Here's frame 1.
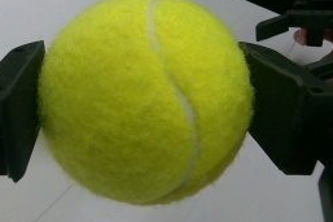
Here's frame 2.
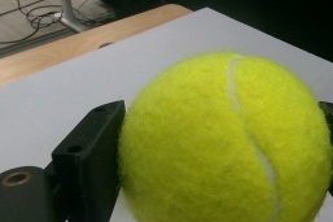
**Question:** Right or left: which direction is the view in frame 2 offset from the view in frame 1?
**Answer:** Left.

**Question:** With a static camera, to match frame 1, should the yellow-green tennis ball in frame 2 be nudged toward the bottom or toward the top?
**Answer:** Toward the top.

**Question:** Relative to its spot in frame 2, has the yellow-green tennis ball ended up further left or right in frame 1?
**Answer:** Left.

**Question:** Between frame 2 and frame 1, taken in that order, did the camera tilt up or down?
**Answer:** Down.

